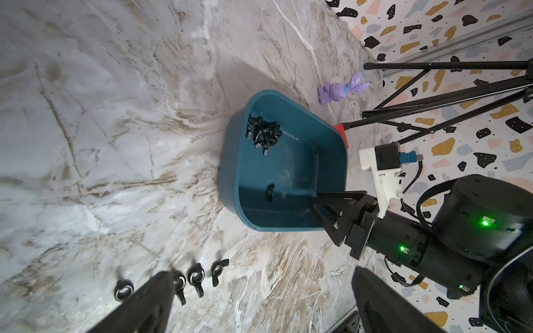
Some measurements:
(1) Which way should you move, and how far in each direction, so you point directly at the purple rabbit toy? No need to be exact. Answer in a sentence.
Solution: To center the purple rabbit toy on the tool axis, the gripper moves 138 mm to the right and 55 mm up.
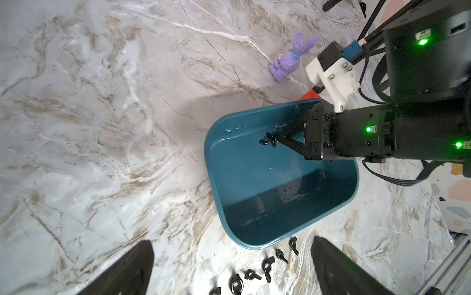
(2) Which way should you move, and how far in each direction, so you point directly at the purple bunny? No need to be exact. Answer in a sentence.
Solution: To center the purple bunny on the tool axis, the gripper moves 92 mm to the right and 87 mm up.
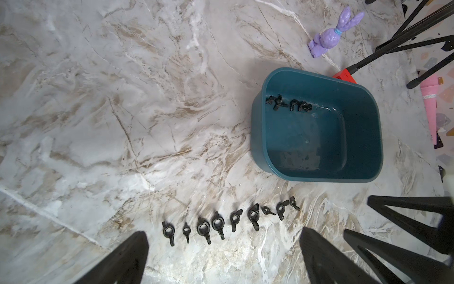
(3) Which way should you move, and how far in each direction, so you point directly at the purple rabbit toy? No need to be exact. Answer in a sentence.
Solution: To center the purple rabbit toy on the tool axis, the gripper moves 198 mm to the right and 122 mm up.
